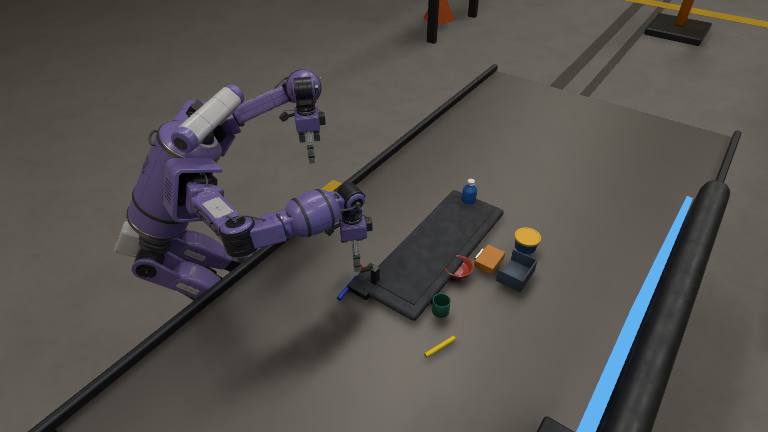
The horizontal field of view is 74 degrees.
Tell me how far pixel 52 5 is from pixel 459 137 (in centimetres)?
636.4

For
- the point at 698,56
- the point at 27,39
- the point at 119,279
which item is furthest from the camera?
the point at 27,39

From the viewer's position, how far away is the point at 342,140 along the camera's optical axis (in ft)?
13.078

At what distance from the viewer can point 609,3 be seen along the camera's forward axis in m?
6.253

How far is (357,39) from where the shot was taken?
5.474 m

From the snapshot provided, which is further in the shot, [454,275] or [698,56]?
[698,56]

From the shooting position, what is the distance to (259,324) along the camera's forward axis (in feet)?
5.263

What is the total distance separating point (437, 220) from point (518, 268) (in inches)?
13.57

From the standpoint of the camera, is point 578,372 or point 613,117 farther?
point 613,117

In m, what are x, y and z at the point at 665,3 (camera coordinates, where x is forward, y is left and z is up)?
(6.225, -3.436, 2.594)

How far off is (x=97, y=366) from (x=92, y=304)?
428 mm

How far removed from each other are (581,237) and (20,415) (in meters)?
2.543

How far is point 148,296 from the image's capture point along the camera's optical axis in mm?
2816

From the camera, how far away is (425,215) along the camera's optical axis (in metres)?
1.990

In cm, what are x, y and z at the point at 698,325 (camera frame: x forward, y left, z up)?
(264.4, -163.1, -56.8)

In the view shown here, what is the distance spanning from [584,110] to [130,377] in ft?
7.564

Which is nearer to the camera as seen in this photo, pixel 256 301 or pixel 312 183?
pixel 256 301

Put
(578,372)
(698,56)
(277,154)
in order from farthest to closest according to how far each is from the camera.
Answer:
(698,56) → (277,154) → (578,372)

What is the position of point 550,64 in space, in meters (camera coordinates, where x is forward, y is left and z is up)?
(4.980, -1.626, 1.480)

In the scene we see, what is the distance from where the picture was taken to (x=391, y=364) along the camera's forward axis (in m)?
1.493

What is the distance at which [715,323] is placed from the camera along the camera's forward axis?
2.653 metres

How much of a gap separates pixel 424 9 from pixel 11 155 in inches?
177.20

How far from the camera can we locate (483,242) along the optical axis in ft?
6.150
